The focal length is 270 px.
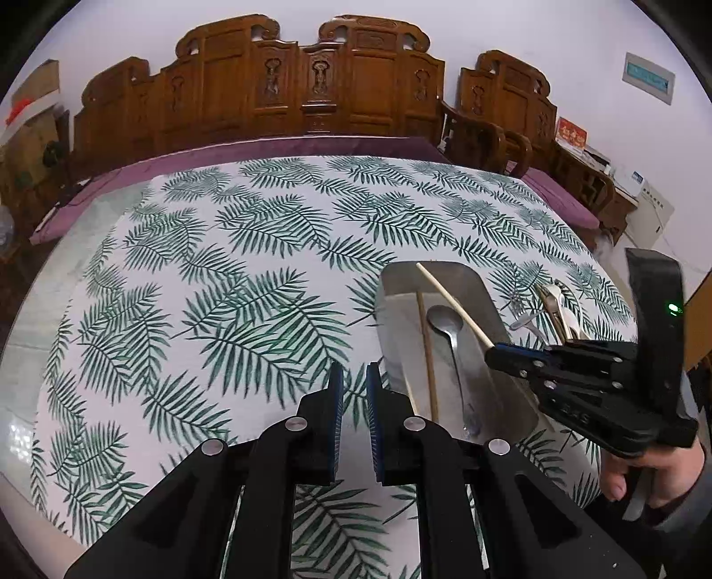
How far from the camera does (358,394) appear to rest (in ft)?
0.83

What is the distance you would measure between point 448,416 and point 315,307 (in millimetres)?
190

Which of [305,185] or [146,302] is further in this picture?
[305,185]

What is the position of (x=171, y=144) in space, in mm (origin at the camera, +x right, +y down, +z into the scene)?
(-915, -790, 961)

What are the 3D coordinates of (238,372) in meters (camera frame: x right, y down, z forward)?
(-0.120, 0.071, 0.255)

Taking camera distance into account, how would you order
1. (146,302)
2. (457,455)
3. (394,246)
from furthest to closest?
1. (394,246)
2. (146,302)
3. (457,455)

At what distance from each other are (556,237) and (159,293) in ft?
2.59

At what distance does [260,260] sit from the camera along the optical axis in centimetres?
36.0

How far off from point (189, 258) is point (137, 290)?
0.10 m

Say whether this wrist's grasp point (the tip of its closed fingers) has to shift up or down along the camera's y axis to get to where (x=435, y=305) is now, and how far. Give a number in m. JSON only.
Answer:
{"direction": "up", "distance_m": 0.031}

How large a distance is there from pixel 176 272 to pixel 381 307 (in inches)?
11.59

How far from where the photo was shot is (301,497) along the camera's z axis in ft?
0.61

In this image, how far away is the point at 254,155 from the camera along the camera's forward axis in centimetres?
89.4

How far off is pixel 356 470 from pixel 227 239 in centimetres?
36.3

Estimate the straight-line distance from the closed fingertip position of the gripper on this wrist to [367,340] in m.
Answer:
0.17

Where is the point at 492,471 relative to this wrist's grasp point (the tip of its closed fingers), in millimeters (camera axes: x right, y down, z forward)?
(38, 12, -72)

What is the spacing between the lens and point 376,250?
39.2 cm

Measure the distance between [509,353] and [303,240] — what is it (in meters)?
0.31

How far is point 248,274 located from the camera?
341 millimetres

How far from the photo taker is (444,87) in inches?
40.83

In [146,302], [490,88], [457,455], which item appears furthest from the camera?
[490,88]

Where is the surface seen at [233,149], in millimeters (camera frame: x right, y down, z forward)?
(-517, -648, 942)

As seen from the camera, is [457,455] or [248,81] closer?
[457,455]

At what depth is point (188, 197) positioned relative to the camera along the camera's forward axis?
0.47 m

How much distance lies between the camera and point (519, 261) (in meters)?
0.42

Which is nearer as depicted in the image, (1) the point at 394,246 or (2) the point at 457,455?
(2) the point at 457,455

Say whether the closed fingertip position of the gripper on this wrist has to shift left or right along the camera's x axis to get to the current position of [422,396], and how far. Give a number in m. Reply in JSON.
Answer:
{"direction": "right", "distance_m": 0.067}
